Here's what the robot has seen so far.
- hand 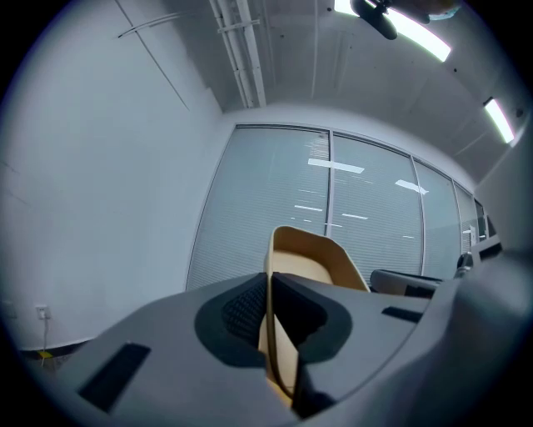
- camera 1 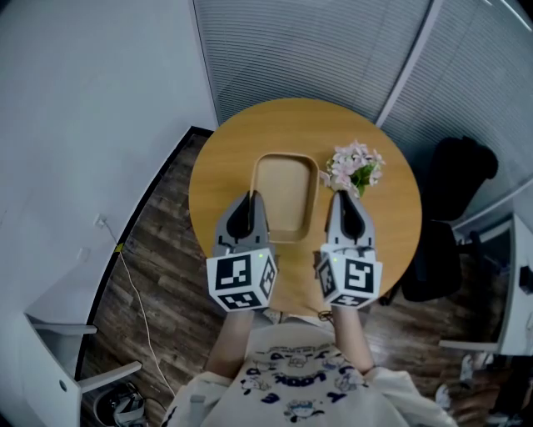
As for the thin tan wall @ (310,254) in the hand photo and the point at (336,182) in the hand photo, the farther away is the point at (336,182) in the hand photo.
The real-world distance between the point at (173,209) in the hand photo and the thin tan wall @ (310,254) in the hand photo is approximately 101.5 centimeters.
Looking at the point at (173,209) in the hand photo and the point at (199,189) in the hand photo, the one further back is the point at (199,189) in the hand photo.
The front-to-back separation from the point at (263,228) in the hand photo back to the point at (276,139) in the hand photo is 18.1 centimeters.
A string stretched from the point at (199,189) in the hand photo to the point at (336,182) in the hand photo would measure 117.2 centimeters.
